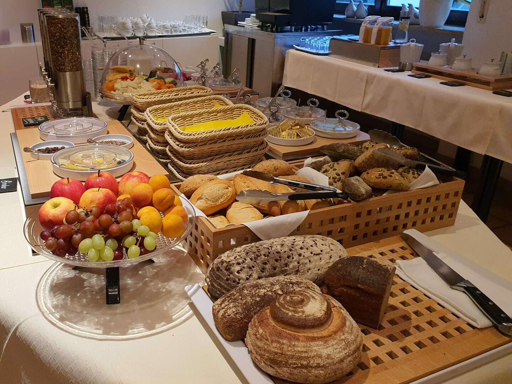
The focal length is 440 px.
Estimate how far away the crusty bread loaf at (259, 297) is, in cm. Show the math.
Endpoints: (220, 335), (309, 280)
Real size ≈ 16.2 cm
Apparent size = √((309 − 220)² + (335 − 280)²) = 105 px
Distance from the camera = focal length × real size / apparent size = 440 × 16.2 / 105 = 67.9 cm
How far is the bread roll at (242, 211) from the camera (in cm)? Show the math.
Endpoints: (226, 219), (261, 213)
Real size ≈ 7.3 cm
Apparent size = √((261 − 226)² + (219 − 213)²) = 36 px
Distance from the camera = focal length × real size / apparent size = 440 × 7.3 / 36 = 89.2 cm
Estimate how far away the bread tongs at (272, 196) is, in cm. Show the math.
Endpoints: (241, 174), (347, 193)
Real size ≈ 22.6 cm
Apparent size = √((347 − 241)² + (193 − 174)²) = 108 px
Distance from the camera = focal length × real size / apparent size = 440 × 22.6 / 108 = 92.1 cm
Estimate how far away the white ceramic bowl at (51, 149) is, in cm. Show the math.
Endpoints: (24, 152), (74, 146)
Real size ≈ 14.6 cm
Apparent size = √((74 − 24)² + (152 − 146)²) = 50 px
Distance from the camera = focal length × real size / apparent size = 440 × 14.6 / 50 = 128.5 cm
